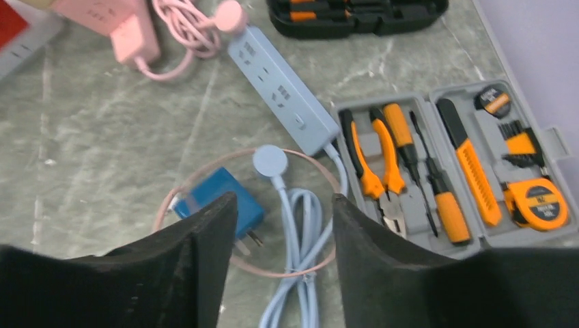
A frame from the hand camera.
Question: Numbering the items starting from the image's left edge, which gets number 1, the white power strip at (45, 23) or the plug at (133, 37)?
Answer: the white power strip

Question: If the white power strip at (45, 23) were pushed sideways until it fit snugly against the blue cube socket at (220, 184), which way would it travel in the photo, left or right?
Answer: right

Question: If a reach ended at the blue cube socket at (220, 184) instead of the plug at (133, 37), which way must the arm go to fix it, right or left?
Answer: left

